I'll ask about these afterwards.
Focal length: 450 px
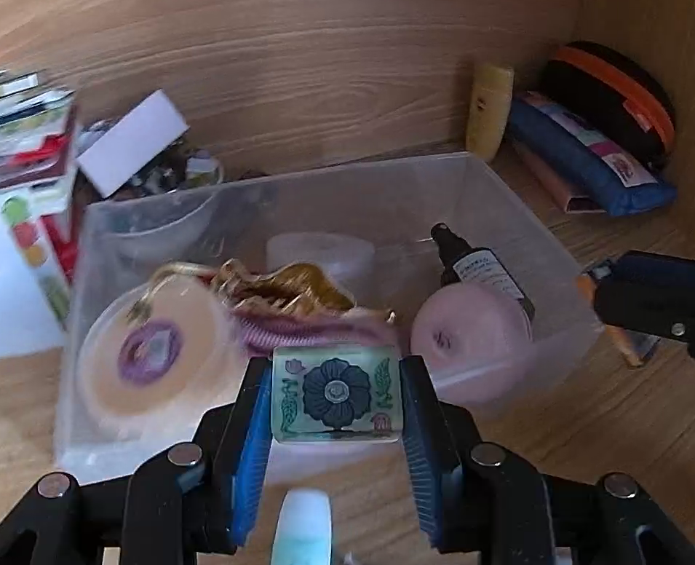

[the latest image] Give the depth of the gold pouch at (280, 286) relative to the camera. 7.3 inches.
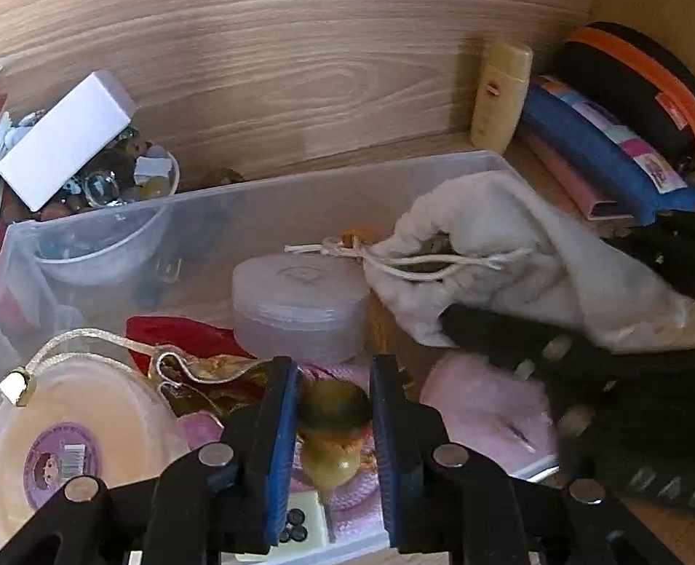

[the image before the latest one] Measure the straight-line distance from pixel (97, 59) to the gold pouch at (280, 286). 9.2 inches.
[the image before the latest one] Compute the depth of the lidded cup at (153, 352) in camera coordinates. 6.0 inches.
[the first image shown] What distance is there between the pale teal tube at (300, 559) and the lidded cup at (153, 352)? 4.1 inches.
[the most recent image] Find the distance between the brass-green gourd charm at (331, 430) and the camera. 4.4 inches.
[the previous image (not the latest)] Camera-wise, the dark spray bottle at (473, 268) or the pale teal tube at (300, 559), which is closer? The pale teal tube.
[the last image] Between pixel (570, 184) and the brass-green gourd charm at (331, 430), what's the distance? 12.3 inches.
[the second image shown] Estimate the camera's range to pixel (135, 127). 10.1 inches.
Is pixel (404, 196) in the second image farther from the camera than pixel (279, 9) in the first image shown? No.
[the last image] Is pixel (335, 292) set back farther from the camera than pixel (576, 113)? No.
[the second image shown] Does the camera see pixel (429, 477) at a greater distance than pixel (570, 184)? No.
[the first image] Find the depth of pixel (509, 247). 10.6 inches.
